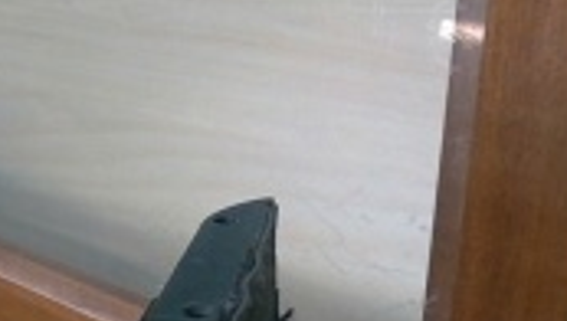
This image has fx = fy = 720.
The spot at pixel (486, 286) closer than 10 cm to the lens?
Yes
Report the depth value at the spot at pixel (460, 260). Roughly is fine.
8 cm
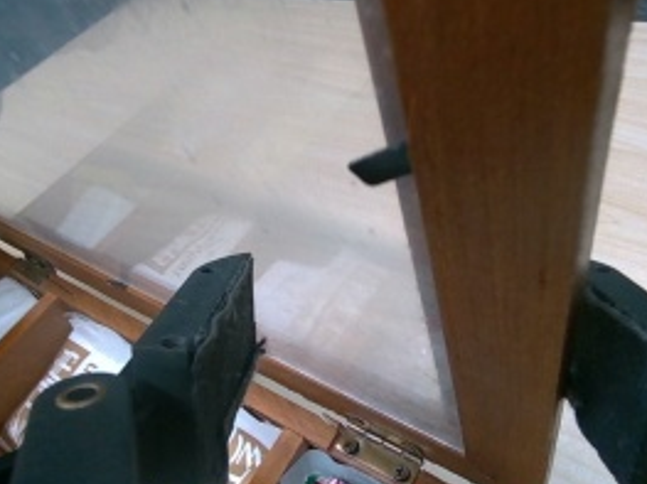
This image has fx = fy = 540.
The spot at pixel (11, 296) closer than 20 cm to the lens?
No
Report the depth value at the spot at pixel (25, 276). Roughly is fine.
23 cm
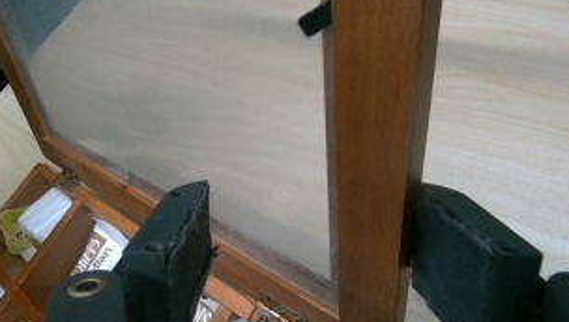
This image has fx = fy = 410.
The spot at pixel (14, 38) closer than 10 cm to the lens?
No
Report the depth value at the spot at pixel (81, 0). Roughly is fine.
16 cm
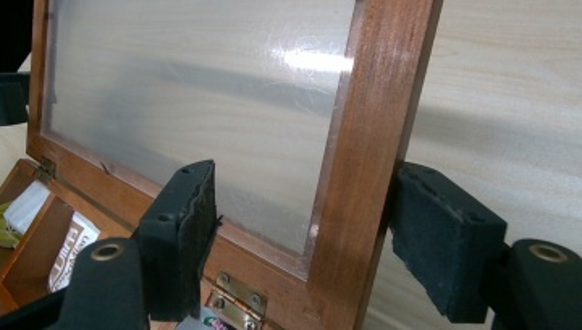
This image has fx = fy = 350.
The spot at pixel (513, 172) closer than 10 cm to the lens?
No
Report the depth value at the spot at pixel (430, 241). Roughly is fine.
8 cm
